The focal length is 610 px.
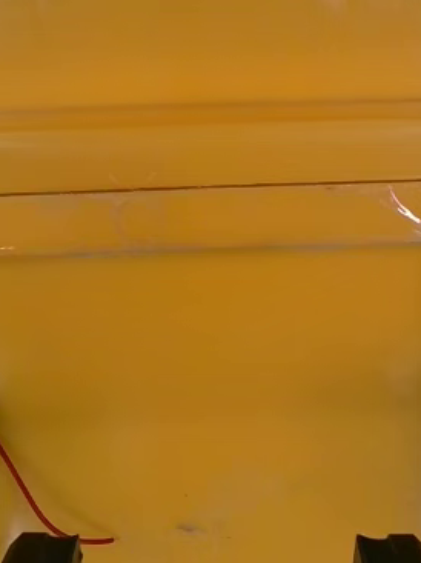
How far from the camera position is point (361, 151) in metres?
0.147

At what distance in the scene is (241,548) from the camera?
253 millimetres

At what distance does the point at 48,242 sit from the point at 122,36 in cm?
8.6

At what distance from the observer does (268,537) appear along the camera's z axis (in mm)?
252

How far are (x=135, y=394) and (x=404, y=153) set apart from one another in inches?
5.37

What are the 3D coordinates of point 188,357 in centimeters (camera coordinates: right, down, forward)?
(-0.8, 2.8, 22.9)

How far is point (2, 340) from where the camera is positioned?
0.739 ft

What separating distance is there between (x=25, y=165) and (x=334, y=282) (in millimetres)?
122

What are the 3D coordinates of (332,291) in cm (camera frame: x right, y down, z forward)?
(4.5, 0.4, 22.4)

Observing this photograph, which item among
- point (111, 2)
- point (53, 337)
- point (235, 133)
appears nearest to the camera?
point (235, 133)

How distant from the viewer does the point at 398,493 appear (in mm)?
249

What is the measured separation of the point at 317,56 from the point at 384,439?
14.8 cm

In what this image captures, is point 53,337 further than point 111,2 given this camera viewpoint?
Yes

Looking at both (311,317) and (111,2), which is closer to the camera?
(111,2)

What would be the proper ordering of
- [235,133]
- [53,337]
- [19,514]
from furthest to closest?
[19,514] → [53,337] → [235,133]

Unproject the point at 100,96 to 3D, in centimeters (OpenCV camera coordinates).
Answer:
(-3.7, -6.3, 20.3)

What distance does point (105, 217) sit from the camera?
0.491 ft

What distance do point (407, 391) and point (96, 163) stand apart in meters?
0.155

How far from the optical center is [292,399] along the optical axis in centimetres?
23.6

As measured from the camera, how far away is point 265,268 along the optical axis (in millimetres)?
221

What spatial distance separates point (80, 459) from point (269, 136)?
0.155 meters

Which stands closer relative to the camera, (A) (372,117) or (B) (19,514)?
(A) (372,117)

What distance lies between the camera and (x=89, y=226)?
0.492 ft
